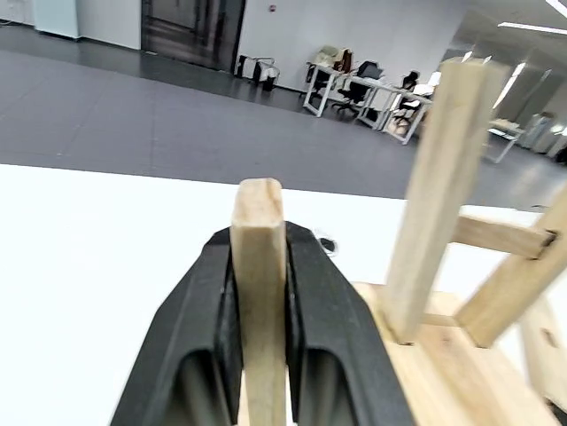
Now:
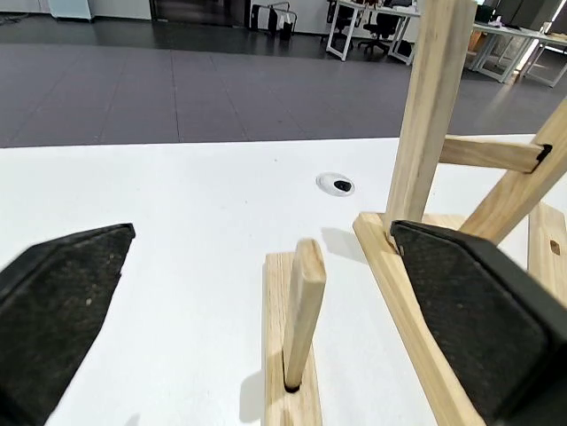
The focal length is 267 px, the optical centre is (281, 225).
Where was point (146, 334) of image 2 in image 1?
out of view
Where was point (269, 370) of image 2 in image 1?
out of view
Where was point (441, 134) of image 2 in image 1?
[455, 210]
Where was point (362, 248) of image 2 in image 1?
hidden
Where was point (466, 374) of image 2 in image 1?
on the gripper
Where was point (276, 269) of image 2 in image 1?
hidden
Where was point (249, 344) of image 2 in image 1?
out of view
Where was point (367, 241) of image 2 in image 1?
hidden
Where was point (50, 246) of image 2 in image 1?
on the gripper
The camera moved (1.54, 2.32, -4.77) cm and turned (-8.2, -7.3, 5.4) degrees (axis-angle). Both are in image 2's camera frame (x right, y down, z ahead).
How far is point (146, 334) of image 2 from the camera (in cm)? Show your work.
Match in image 1: out of view, so can't triangulate
Depth ~ 22.2 cm
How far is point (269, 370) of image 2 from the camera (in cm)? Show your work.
Match in image 1: out of view, so can't triangulate
Depth ~ 20.4 cm
